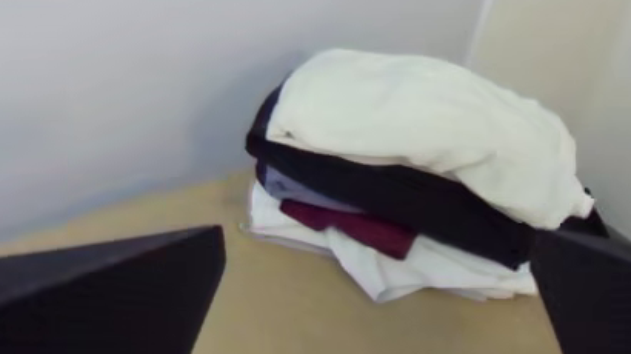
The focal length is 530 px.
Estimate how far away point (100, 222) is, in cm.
50.8
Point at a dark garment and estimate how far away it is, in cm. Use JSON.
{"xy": [379, 234], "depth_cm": 52.4}
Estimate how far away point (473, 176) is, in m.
0.484
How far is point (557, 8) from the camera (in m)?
1.217
